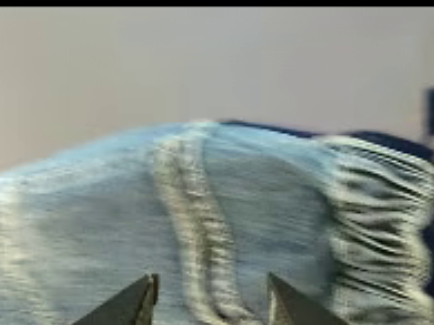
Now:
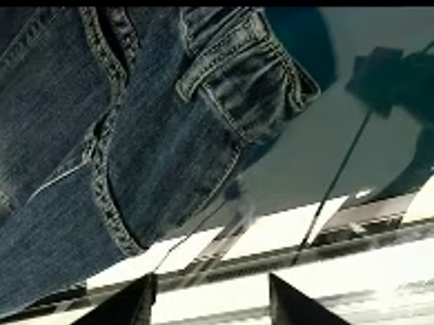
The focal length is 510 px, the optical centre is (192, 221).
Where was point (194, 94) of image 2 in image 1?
out of view
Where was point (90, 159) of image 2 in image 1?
out of view
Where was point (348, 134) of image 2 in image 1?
out of view
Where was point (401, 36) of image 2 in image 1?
out of view
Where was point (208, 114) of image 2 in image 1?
out of view
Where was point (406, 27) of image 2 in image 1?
out of view
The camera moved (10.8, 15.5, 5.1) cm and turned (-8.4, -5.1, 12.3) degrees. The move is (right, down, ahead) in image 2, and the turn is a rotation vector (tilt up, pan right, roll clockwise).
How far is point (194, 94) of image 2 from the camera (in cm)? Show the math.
Same point in image 1: out of view, so can't triangulate
Depth by eye ≈ 24.5 cm
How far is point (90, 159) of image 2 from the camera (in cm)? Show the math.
Same point in image 1: out of view, so can't triangulate
Depth by eye ≈ 28.2 cm
